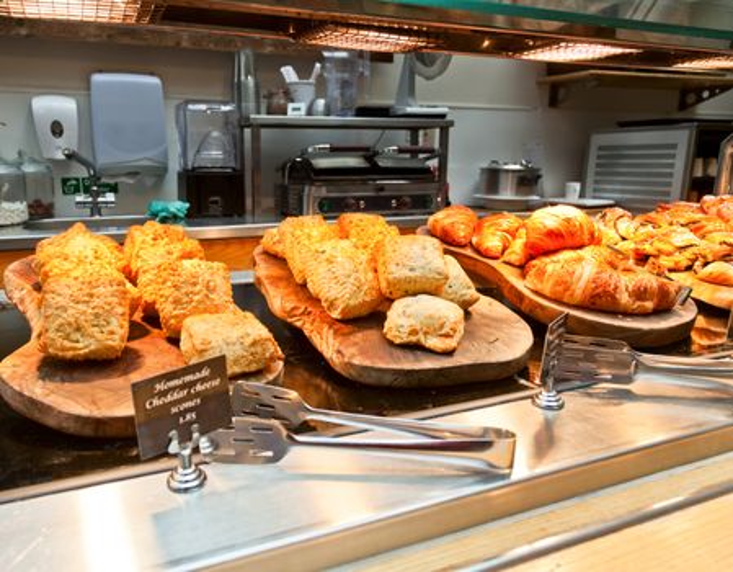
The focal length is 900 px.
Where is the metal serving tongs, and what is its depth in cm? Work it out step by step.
Position in the image: (281, 440)
Edges: (209, 440), (513, 450)
Span in pixels = √((513 − 209)² + (450 − 440)²) = 304 px
Actual span ≈ 22.3 cm
Distance = focal length × actual span / span in pixels = 900 × 22.3 / 304 = 66.0 cm
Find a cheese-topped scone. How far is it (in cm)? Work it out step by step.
Position in the image: (229, 340)
Edges: (182, 332), (281, 352)
Span in pixels = √((281 − 182)² + (352 − 332)²) = 101 px
Actual span ≈ 8.4 cm
Distance = focal length × actual span / span in pixels = 900 × 8.4 / 101 = 74.9 cm
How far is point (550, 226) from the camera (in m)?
1.02
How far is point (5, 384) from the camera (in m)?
0.72
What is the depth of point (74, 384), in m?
0.73
